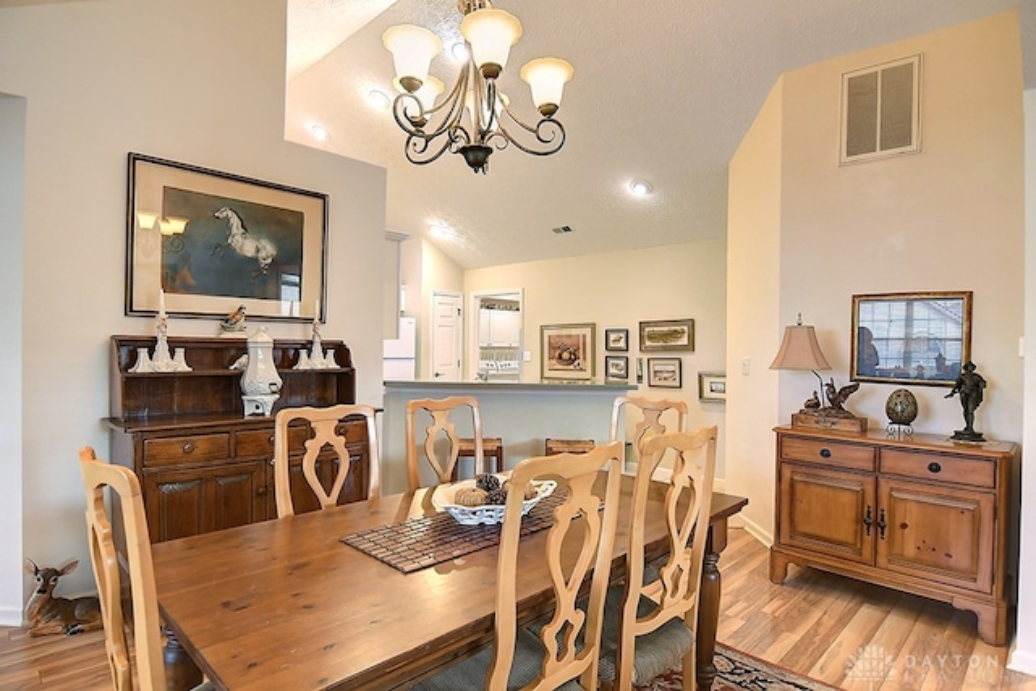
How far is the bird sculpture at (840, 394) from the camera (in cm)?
326.8
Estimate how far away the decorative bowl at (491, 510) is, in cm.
181.1
